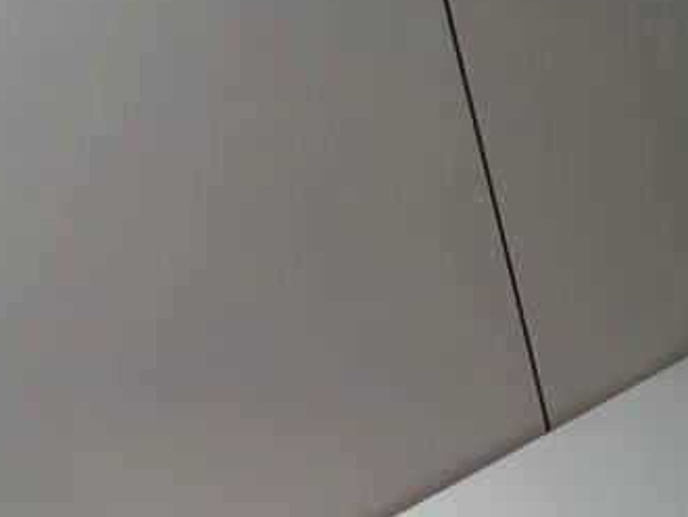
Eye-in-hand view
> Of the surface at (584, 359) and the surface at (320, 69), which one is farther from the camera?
surface at (584, 359)
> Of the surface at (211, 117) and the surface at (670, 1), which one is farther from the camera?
surface at (670, 1)
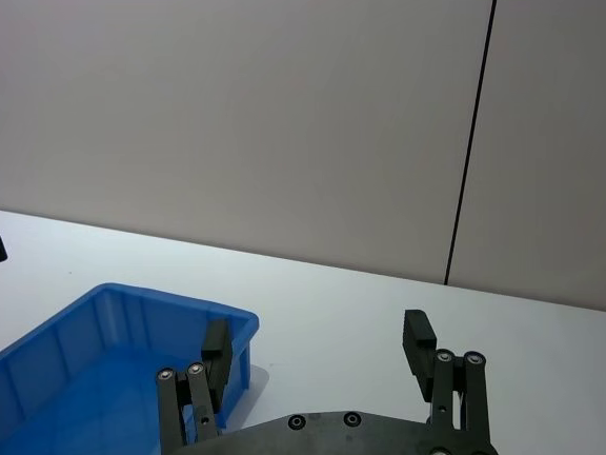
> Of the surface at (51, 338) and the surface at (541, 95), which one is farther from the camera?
surface at (541, 95)
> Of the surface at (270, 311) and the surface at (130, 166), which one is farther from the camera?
surface at (130, 166)
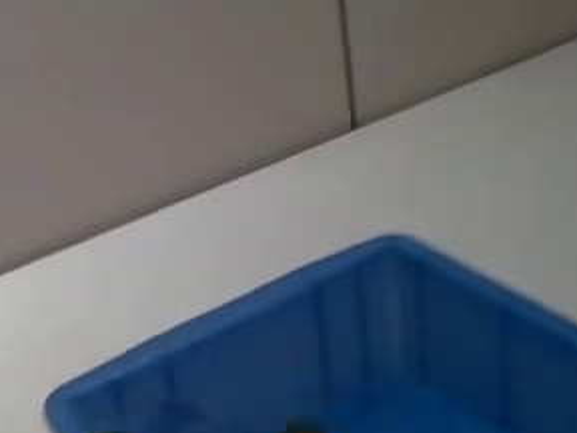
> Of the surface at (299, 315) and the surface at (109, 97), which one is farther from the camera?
surface at (109, 97)
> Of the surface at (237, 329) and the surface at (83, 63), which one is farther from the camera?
surface at (83, 63)
